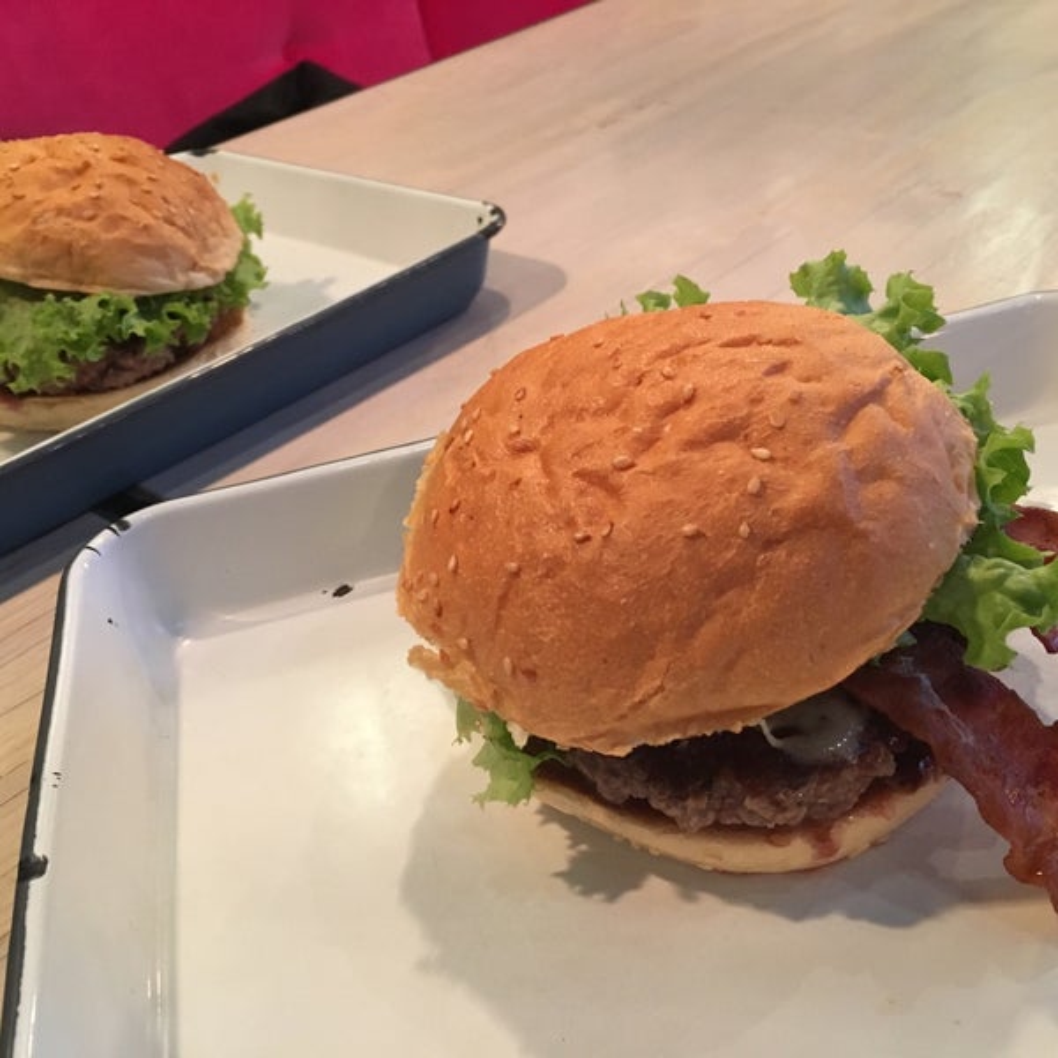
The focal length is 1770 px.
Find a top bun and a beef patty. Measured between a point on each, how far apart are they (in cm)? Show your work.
Top bun: pixel (683, 524), depth ≈ 33.7 cm
Beef patty: pixel (753, 776), depth ≈ 36.0 cm
Gap in the image plane ≈ 5.4 cm
Depth gap = 36.0 - 33.7 = 2.3 cm
Straight-line distance = √(gap in the image plane² + depth gap²) = √(5.4² + 2.3²) = 5.9 cm
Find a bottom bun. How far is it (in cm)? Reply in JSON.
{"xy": [745, 838], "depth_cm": 36.4}
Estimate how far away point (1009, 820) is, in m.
0.35
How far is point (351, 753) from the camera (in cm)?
42.1
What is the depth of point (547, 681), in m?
0.35
